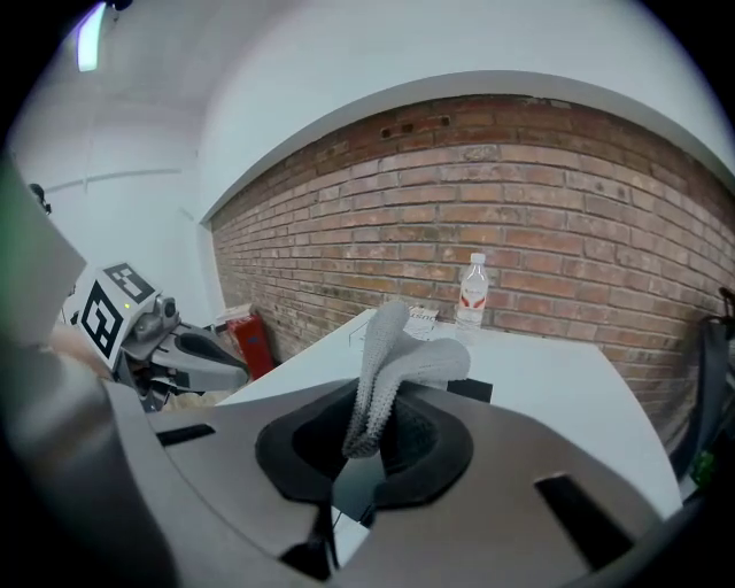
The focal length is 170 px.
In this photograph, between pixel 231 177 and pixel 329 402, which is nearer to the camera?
pixel 329 402

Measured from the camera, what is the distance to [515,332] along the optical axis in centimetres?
42.8

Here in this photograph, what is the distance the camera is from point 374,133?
48.1 cm

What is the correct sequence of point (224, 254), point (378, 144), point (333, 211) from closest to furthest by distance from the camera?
1. point (378, 144)
2. point (333, 211)
3. point (224, 254)

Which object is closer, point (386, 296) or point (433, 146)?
point (433, 146)

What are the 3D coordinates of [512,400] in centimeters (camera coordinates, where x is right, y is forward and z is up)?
(26.0, 23.0, -19.4)

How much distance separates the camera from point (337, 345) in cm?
44.1

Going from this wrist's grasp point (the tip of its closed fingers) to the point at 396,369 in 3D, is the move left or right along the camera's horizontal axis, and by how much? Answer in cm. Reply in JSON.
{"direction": "right", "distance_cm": 2.1}

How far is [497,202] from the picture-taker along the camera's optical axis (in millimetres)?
375

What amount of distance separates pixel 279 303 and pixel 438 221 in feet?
3.356

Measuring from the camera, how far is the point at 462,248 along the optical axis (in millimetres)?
459

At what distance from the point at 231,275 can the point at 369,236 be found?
1.672m

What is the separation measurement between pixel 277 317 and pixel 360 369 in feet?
3.286

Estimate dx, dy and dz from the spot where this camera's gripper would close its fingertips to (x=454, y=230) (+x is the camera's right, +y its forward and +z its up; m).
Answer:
(0.253, 0.351, 0.235)

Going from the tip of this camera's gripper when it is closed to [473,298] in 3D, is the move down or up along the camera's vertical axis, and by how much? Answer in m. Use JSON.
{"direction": "up", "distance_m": 0.042}

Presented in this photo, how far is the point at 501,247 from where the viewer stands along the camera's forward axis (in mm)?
402

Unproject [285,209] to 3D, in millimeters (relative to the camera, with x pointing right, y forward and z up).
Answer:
(-439, 807, 438)

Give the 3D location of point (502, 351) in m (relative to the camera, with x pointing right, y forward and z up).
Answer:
(0.336, 0.363, -0.149)

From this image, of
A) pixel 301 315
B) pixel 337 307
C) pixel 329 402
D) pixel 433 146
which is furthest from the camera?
pixel 301 315

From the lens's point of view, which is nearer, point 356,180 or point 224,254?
point 356,180

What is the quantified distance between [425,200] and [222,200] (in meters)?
1.555

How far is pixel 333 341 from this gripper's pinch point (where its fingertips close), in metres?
0.370

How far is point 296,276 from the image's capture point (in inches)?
34.76

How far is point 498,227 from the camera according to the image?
0.392 metres

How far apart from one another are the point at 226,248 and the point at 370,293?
168.9 centimetres

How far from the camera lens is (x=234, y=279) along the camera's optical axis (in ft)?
4.826

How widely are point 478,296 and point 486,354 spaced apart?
14.8cm
